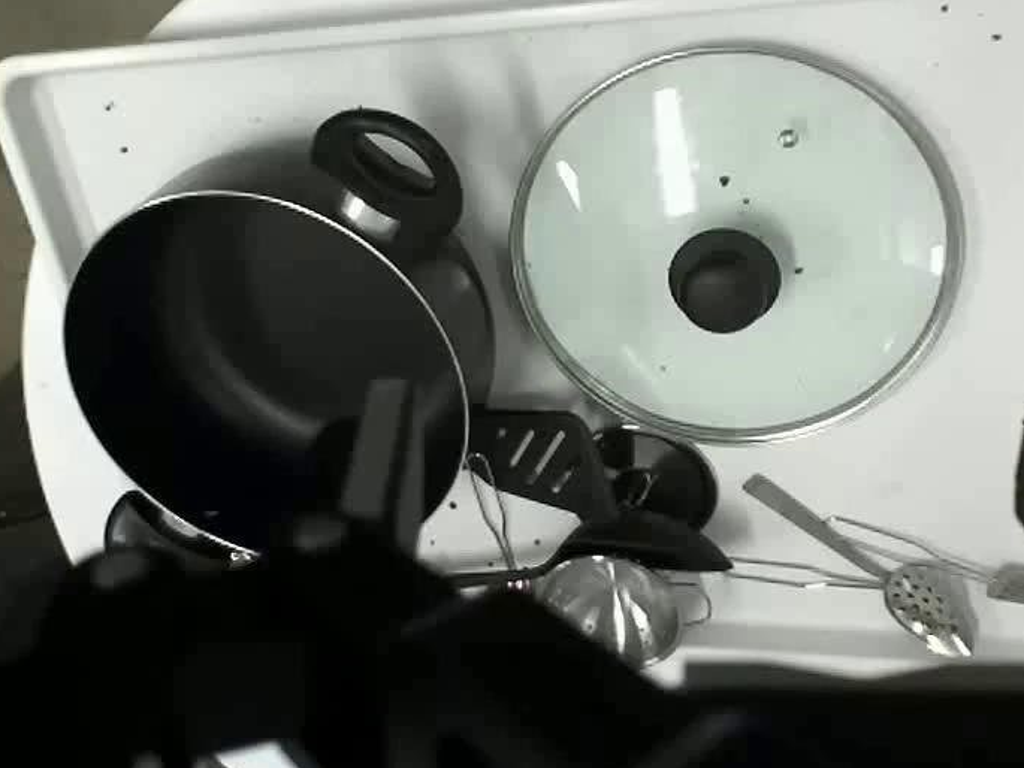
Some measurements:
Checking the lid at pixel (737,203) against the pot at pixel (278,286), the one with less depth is the lid.
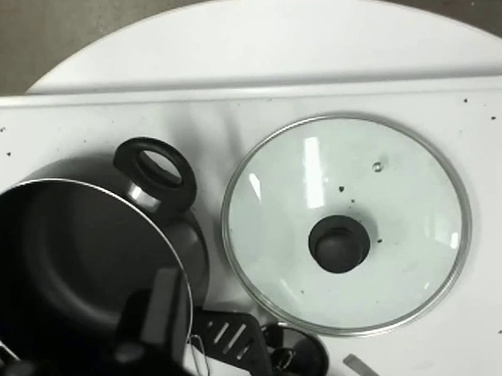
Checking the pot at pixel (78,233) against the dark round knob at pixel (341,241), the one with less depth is the dark round knob.
